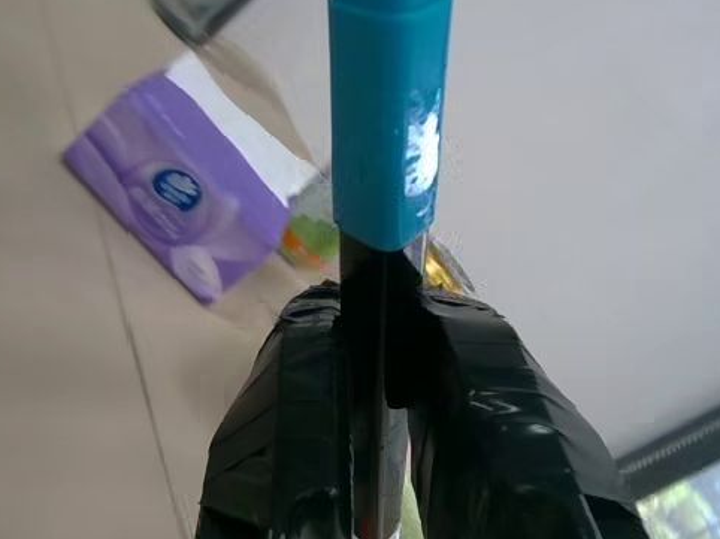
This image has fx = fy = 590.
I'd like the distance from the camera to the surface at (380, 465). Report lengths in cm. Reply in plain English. The surface at (380, 465) sits 9.5 centimeters from the camera.
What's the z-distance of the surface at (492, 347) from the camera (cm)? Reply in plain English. From the lens, the surface at (492, 347) is about 7.1 centimeters away.
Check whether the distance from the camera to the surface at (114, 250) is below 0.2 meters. no
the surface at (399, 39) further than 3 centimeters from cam yes
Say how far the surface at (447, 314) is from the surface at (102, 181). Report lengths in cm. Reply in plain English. A string stretched from the surface at (447, 314) to the surface at (102, 181) would measure 27.3 centimeters.
